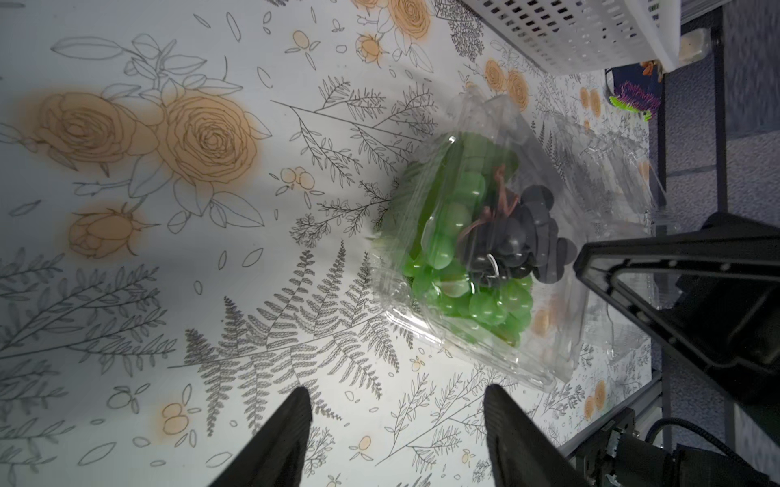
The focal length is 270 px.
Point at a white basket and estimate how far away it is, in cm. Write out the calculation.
Position in the image: (575, 36)
Edges: (505, 37), (679, 37)
Size in pixels = 679 − 505 = 174 px
True size ≈ 16.5 cm
Distance = focal length × true size / size in pixels = 270 × 16.5 / 174 = 25.6 cm
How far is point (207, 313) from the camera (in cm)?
13.2
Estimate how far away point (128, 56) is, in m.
0.12
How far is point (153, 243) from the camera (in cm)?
12.1
